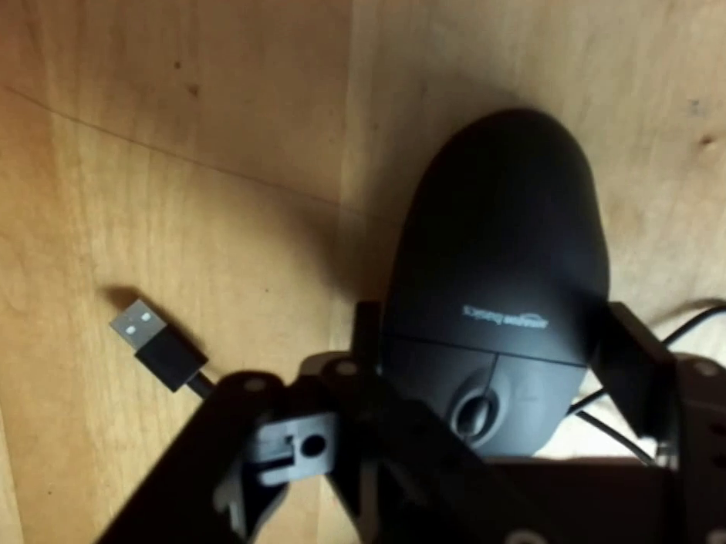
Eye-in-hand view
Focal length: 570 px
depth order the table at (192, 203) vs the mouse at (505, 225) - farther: The table.
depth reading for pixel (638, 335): 0.137 m.
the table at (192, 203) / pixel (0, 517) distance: 0.148 m.
